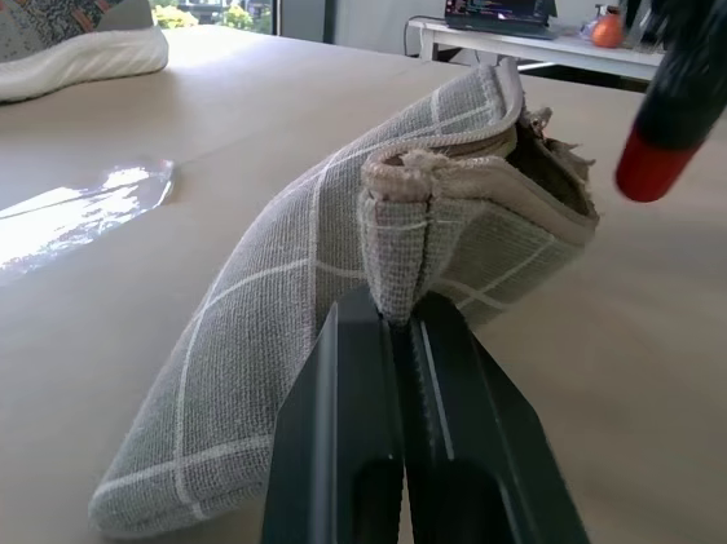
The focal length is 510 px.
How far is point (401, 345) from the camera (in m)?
0.077
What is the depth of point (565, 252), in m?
0.108
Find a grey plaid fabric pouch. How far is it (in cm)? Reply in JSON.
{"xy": [453, 200], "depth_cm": 7.5}
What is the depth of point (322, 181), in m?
0.130
